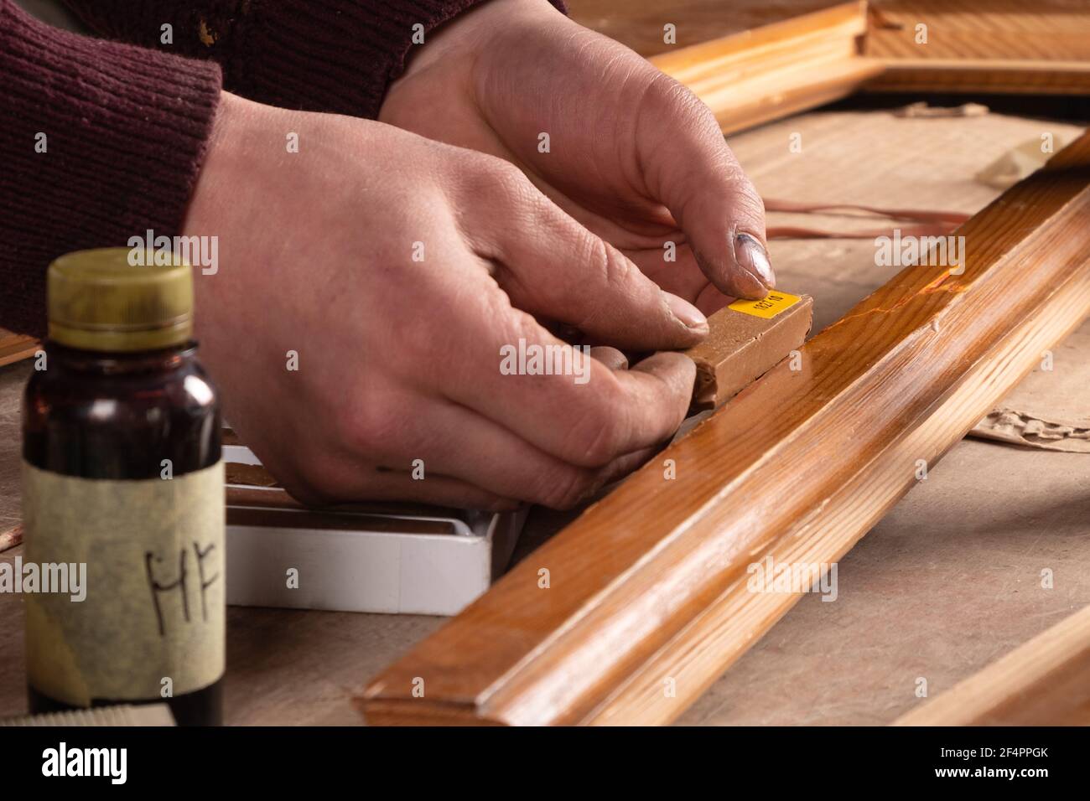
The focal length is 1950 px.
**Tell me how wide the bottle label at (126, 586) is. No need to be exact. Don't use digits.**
Four centimetres

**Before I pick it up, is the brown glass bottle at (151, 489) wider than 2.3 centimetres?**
Yes

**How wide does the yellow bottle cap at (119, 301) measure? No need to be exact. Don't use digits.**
Three centimetres

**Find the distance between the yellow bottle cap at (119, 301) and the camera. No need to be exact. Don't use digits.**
Thirty-six centimetres

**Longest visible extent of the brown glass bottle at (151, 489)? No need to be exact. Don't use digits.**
Eight centimetres

